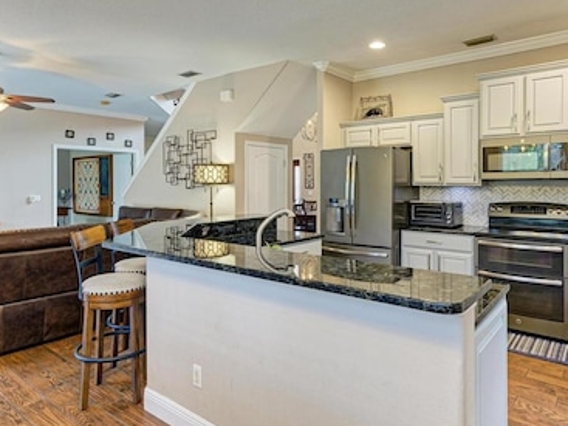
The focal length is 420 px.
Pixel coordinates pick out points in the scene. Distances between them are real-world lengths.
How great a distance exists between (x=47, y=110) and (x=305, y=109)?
15.7ft

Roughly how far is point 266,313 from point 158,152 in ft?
18.0

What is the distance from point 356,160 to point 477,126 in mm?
1222

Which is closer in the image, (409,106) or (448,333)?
(448,333)

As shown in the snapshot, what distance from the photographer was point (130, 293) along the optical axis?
8.56 ft

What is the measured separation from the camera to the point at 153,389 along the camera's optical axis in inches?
102

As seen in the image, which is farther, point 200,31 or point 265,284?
point 200,31

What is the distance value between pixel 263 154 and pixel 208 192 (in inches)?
39.7

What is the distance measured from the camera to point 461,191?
4389 mm

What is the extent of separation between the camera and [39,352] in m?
3.57

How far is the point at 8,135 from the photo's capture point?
22.7 feet

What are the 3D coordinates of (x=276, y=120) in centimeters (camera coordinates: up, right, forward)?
(132, -10, 577)

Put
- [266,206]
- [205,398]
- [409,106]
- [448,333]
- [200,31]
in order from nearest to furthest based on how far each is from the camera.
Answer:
[448,333] → [205,398] → [200,31] → [409,106] → [266,206]

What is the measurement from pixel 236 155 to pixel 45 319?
2993 millimetres

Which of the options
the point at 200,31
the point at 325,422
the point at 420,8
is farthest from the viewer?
the point at 200,31

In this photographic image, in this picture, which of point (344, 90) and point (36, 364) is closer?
point (36, 364)

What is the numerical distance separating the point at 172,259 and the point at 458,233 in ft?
9.13

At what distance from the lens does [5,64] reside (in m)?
4.93

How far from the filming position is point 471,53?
13.7 ft

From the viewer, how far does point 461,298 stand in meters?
1.33

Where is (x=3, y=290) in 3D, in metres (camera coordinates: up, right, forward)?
(-0.60, -2.23, 3.48)

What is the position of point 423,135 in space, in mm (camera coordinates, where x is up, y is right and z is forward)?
(831, 1484, 4314)

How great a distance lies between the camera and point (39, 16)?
3.45 metres
